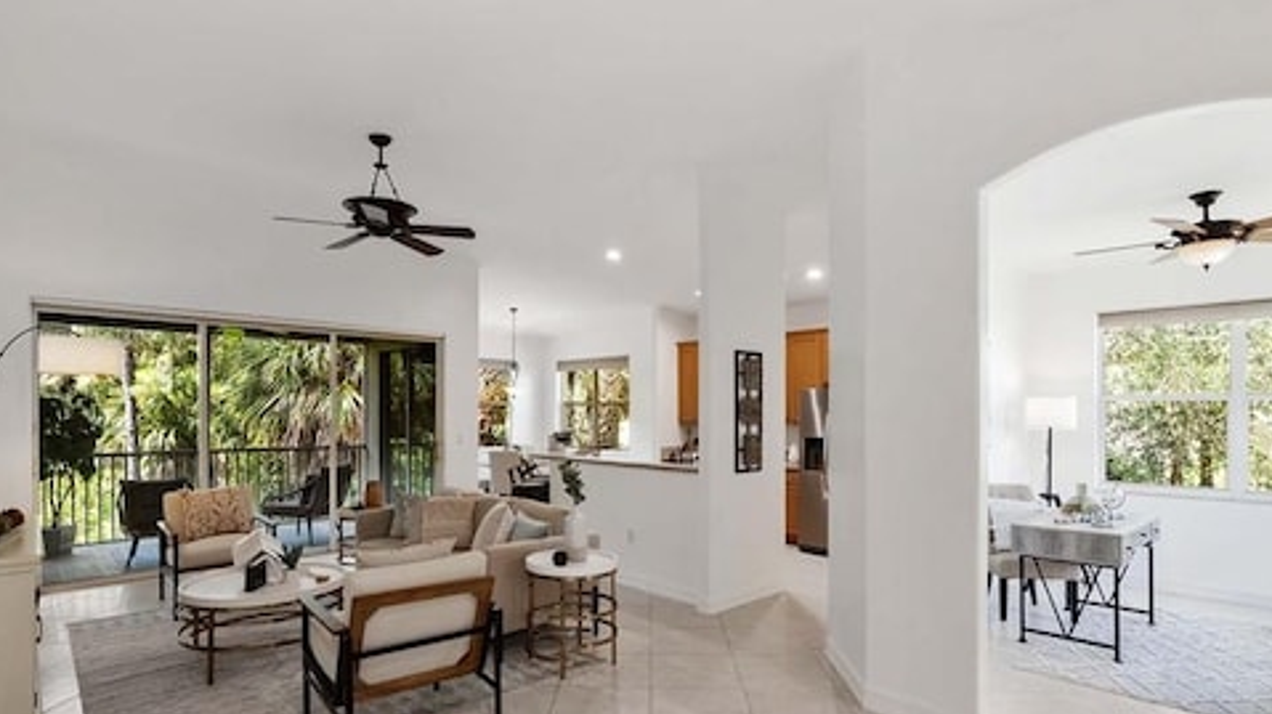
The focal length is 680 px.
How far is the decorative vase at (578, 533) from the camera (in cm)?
391.4
